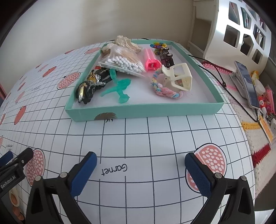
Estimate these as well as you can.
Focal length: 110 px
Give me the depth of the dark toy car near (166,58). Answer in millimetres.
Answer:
191
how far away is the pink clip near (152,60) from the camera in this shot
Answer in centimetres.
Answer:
19.0
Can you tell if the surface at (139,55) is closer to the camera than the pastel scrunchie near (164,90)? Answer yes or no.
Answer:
No.
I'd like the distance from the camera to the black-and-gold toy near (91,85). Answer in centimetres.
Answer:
13.9
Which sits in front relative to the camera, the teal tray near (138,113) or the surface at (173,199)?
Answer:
surface at (173,199)
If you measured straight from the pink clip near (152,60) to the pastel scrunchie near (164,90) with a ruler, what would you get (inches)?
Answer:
3.3
